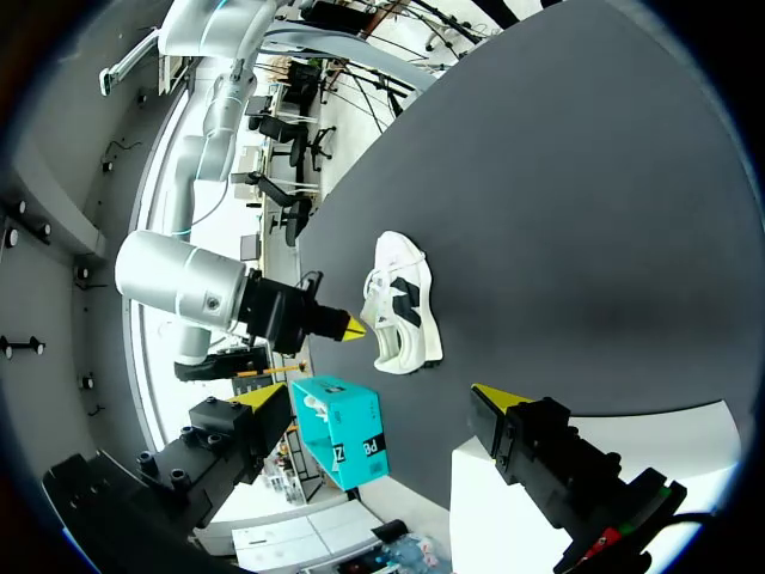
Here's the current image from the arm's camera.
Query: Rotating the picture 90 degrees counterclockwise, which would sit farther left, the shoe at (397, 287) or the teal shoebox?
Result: the shoe
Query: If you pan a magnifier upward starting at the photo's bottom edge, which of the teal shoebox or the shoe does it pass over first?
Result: the teal shoebox
